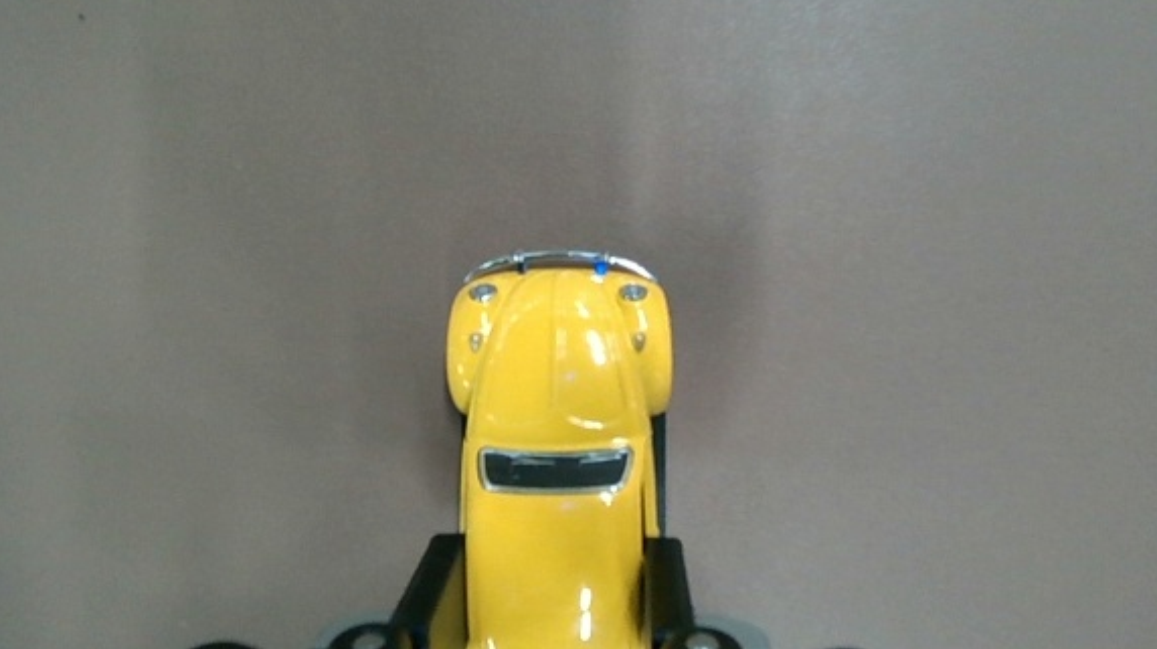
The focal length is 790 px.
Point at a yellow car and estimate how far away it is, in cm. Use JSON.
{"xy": [559, 366], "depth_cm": 14.9}
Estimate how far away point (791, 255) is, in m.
0.178
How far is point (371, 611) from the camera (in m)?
0.183
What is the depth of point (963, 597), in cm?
18.4
